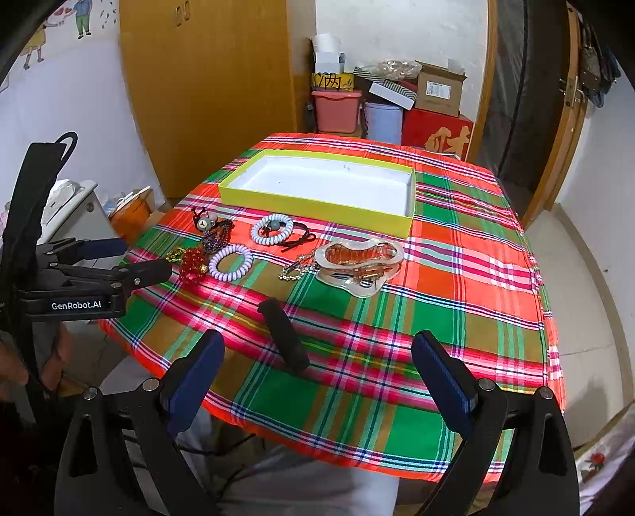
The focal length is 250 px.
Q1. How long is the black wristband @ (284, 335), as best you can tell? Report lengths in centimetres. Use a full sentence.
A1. The longest measurement of the black wristband @ (284, 335) is around 6.2 cm.

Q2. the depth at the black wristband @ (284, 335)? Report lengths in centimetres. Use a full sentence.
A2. Along the camera's viewing axis, the black wristband @ (284, 335) is 16.1 cm out.

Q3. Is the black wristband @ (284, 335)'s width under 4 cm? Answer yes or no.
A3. yes

